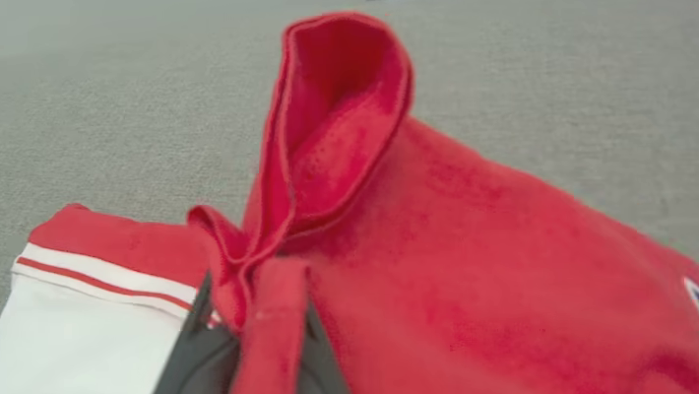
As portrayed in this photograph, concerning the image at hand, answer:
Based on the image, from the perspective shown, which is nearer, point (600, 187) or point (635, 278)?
point (635, 278)

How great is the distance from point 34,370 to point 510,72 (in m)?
0.27

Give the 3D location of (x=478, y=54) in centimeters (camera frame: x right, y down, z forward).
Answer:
(6.9, -7.8, 29.1)

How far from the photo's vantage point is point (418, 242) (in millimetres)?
155

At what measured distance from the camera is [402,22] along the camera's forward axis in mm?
342

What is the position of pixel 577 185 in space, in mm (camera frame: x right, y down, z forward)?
(89, -4, 212)

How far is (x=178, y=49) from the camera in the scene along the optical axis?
379 millimetres

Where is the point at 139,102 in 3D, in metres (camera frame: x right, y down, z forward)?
(-0.145, -0.066, 0.319)

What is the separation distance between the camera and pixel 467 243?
159 millimetres

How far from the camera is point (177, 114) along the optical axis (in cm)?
29.7

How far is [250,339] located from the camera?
3.07 inches

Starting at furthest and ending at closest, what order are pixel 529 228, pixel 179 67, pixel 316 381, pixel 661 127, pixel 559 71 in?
1. pixel 179 67
2. pixel 559 71
3. pixel 661 127
4. pixel 529 228
5. pixel 316 381

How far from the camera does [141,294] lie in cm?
18.7

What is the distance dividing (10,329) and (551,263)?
0.679 feet

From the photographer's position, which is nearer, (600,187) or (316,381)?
(316,381)

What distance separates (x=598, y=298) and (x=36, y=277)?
0.710 feet

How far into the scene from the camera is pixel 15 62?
1.449ft

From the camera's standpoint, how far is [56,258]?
0.662ft

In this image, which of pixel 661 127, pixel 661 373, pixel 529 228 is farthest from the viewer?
pixel 661 127

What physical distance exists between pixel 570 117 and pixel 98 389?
9.03 inches

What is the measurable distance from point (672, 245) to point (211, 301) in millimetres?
171

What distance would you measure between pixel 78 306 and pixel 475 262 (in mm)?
156
